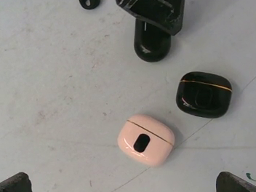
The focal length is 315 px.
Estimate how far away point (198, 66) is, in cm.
33.8
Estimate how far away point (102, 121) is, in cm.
33.9
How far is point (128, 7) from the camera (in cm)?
26.9
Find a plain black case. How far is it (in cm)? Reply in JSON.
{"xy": [153, 44], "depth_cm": 32.7}
